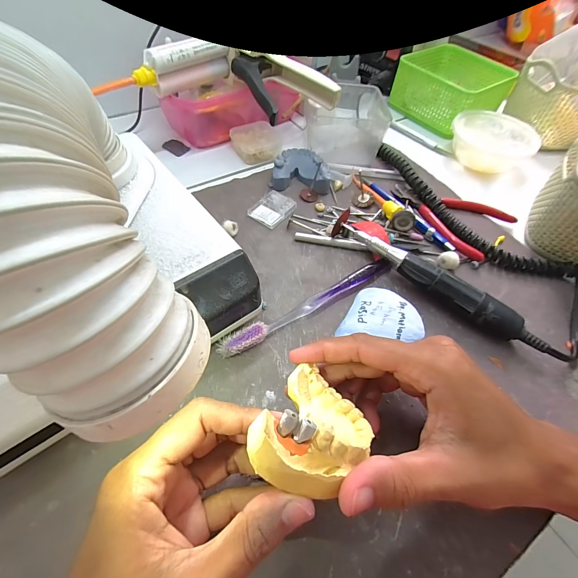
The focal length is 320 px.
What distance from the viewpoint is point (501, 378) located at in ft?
0.83

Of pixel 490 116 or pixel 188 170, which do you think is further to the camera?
pixel 490 116

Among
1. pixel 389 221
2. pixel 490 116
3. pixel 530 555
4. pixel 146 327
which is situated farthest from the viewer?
pixel 530 555

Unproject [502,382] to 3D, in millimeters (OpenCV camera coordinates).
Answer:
(170, 74, 252)

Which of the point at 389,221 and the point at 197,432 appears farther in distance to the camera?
the point at 389,221

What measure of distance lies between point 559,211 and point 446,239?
0.10 meters

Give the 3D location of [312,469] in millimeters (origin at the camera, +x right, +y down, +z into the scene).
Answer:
(10, 81, 142)

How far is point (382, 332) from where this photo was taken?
0.778 ft

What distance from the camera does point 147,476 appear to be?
13.6 centimetres

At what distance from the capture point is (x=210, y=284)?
0.21 metres

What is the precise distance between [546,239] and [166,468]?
384 mm

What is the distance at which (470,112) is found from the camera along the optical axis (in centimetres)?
42.6

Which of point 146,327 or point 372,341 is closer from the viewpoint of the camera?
point 146,327

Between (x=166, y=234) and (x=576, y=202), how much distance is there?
13.79 inches

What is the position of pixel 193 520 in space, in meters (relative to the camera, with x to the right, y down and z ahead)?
(-0.049, 0.119, 0.163)

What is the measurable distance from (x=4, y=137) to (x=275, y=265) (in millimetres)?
229

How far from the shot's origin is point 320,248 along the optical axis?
12.59 inches

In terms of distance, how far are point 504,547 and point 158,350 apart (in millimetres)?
235

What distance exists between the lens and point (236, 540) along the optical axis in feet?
0.43

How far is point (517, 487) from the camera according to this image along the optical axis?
153 millimetres

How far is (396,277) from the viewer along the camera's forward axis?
0.995ft

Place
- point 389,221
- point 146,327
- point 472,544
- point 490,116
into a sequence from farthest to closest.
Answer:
point 490,116
point 389,221
point 472,544
point 146,327

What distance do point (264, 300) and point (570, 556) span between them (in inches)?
24.35
